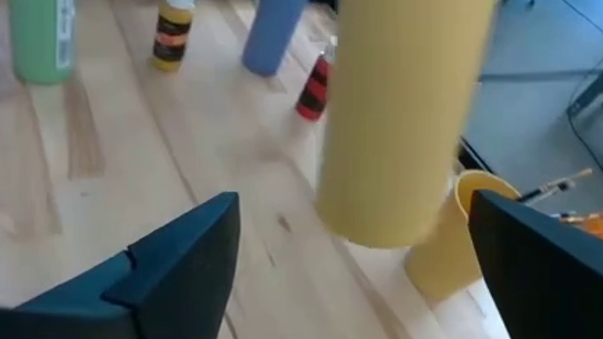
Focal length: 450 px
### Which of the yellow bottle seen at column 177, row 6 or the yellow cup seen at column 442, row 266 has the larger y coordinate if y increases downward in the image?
the yellow cup

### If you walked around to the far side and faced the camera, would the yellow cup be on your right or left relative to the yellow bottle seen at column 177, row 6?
left

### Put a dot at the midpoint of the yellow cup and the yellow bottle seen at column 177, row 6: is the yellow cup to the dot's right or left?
right

